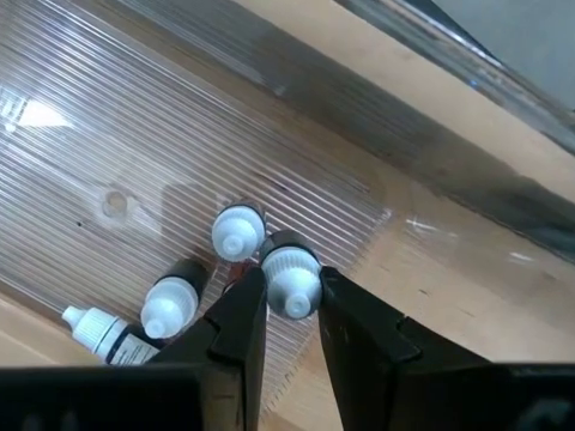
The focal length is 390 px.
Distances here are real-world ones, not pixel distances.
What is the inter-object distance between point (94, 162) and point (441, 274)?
0.15 meters

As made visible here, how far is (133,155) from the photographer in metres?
0.16

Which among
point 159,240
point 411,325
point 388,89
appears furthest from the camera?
point 159,240

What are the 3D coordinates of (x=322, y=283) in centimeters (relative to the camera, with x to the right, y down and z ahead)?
(0.8, 1.7, 9.7)

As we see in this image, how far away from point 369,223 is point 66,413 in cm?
14.4

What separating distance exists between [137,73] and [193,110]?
27mm

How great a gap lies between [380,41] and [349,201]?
6.2 centimetres

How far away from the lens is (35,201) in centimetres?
15.9

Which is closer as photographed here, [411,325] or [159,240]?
[411,325]

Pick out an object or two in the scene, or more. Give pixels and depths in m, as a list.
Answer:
- white-capped bottle [289,278]: 0.097 m

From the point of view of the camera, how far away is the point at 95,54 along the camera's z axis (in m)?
0.15

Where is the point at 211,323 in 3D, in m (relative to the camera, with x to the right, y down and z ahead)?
(-0.014, 0.020, 0.070)

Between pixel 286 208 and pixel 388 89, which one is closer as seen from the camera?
pixel 388 89

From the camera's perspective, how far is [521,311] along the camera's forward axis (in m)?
0.17

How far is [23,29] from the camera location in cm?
14.9

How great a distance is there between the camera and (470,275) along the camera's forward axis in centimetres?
17.1

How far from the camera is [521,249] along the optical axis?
6.71 inches

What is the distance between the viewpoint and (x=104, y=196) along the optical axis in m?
0.16
